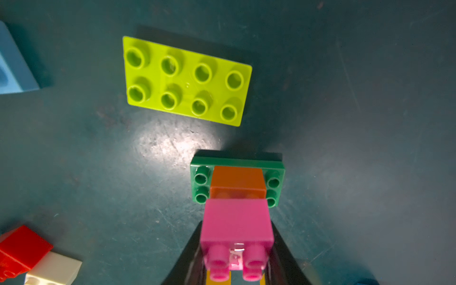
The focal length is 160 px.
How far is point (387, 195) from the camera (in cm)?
12.6
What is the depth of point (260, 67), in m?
0.089
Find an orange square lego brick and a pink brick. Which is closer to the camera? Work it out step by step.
Orange square lego brick: pixel (236, 182), depth ~ 9.0 cm
Pink brick: pixel (236, 240), depth ~ 6.6 cm
Comparison: 6.6 < 9.0
Answer: pink brick
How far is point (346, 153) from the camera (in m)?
0.111
